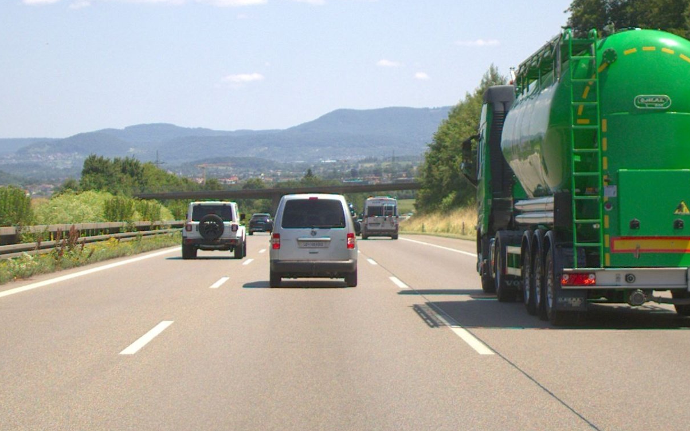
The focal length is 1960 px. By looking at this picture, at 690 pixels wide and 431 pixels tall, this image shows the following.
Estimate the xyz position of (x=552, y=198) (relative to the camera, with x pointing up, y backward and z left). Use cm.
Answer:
(23, -2781, -292)

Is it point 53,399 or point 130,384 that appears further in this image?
point 130,384

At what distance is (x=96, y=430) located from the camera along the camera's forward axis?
13152mm

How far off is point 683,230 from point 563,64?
18.6ft

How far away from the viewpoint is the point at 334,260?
36626mm

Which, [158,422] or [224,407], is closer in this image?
[158,422]

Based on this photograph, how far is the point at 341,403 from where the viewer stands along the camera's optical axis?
50.0 feet

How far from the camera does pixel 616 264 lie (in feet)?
77.9

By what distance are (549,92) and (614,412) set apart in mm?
14978

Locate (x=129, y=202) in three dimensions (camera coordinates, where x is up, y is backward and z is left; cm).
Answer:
(49, -7330, 808)

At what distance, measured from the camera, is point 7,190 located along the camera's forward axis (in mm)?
46210

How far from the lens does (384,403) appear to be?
601 inches

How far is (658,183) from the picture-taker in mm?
23680

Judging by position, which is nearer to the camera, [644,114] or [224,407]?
[224,407]

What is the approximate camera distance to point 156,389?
52.9ft

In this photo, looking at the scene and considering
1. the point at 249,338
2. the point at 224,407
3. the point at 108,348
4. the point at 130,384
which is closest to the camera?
the point at 224,407

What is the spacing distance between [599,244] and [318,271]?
1321cm

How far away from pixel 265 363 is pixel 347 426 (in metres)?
5.46

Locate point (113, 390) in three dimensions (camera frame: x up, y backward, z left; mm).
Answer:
(-1424, -16066, 1904)

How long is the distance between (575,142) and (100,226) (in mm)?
38570

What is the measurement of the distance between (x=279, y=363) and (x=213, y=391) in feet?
9.82

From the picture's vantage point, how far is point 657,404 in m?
15.2

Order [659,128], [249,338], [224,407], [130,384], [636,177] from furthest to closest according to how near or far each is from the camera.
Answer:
[636,177] > [659,128] > [249,338] > [130,384] > [224,407]
